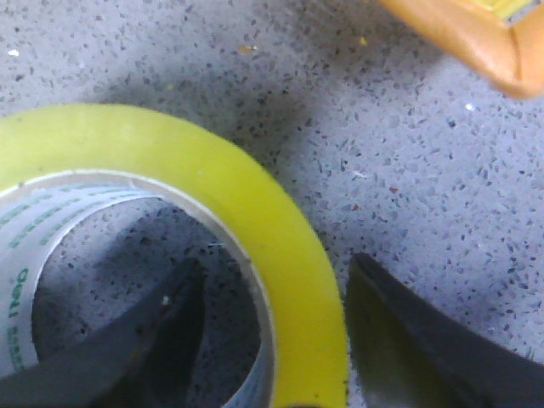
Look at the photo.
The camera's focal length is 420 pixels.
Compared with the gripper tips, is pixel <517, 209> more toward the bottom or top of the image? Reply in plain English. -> Pixel <517, 209> is nearer the top of the image than the gripper tips.
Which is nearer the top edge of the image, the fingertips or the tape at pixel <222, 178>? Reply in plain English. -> The tape at pixel <222, 178> is closer to the top edge than the fingertips.
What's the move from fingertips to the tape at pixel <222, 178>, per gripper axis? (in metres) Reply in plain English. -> For the tool tip to get to the tape at pixel <222, 178>, move it 0.01 m to the left, 0.04 m up and 0.01 m back.
